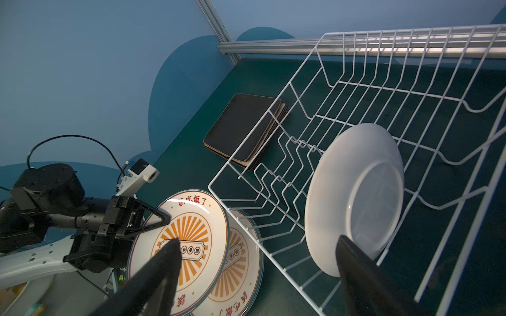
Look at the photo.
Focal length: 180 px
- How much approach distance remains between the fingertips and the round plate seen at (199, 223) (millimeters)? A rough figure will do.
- 169 mm.
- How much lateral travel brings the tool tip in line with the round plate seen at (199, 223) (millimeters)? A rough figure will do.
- Left: 101 mm.
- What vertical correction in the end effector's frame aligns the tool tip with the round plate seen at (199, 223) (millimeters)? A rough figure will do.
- Down: 171 mm.
